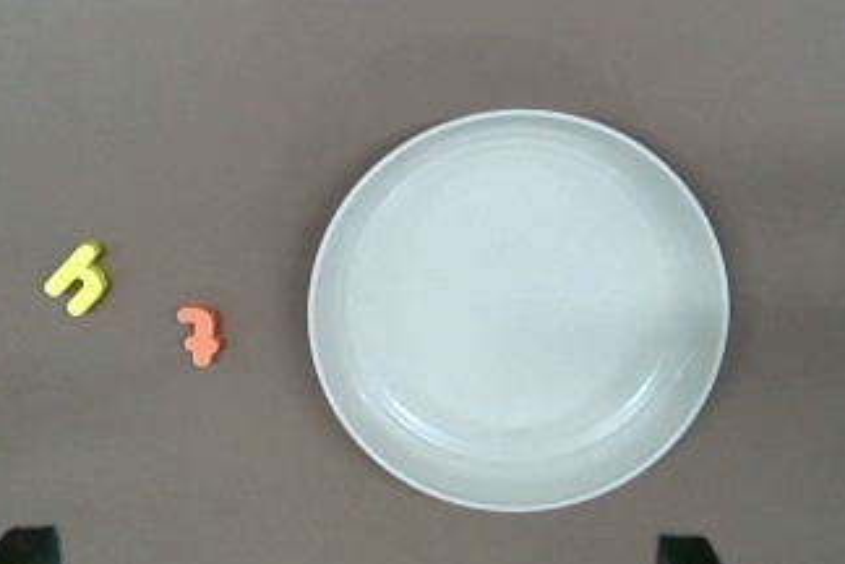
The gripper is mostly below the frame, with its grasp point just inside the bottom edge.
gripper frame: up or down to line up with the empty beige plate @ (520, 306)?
Down.

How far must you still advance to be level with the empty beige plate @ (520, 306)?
32.9 cm.

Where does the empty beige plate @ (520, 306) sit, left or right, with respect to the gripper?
Right.

